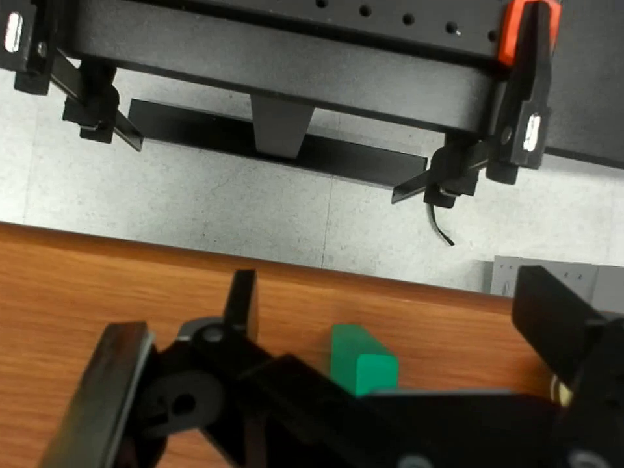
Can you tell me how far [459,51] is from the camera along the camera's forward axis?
0.950 ft

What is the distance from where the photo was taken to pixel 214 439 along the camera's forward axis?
4.36 inches

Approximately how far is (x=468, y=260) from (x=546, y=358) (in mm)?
927

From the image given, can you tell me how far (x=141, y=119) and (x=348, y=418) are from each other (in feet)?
3.152

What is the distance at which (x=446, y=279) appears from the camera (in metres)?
1.029

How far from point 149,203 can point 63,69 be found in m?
0.732

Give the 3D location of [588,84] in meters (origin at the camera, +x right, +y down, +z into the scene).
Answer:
(0.175, -0.095, 0.306)

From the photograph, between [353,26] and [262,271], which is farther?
[353,26]

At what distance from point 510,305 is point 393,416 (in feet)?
0.622

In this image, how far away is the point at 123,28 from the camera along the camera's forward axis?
28.4 centimetres

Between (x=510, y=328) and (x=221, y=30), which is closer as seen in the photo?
(x=510, y=328)

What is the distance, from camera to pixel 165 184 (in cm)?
98.5

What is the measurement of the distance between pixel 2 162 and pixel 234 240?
0.499 meters

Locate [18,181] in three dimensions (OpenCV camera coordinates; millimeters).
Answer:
(-601, -107, 967)

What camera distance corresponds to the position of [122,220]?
97.9 cm

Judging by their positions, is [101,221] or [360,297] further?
[101,221]

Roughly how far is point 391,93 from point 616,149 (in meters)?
0.149

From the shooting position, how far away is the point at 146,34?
285mm

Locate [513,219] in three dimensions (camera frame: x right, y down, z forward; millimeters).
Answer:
(434, -32, 1038)

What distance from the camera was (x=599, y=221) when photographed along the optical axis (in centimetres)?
105.8

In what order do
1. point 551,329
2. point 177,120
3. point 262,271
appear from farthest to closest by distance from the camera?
1. point 177,120
2. point 262,271
3. point 551,329

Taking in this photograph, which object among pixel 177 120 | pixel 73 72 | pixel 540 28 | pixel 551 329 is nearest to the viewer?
pixel 551 329

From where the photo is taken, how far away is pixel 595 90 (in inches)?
12.05
